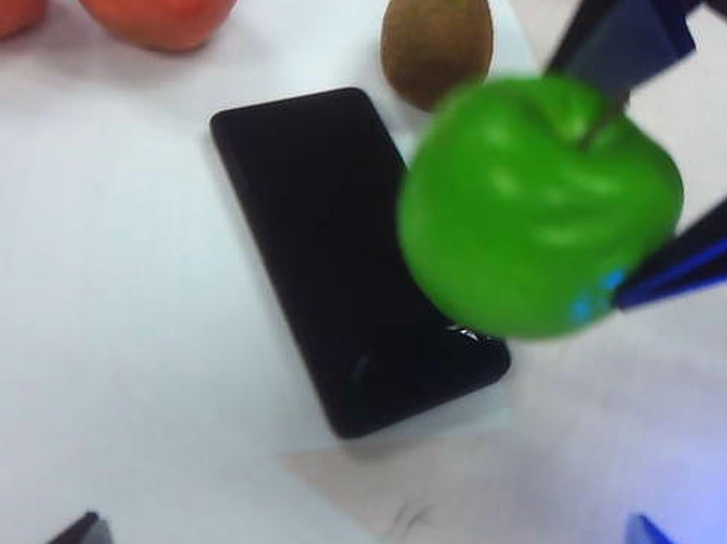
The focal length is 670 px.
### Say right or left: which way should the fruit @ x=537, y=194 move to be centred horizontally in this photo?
left

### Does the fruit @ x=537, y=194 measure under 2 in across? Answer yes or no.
No

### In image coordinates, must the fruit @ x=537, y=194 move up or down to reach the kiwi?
up

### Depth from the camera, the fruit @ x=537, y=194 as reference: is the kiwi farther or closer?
farther

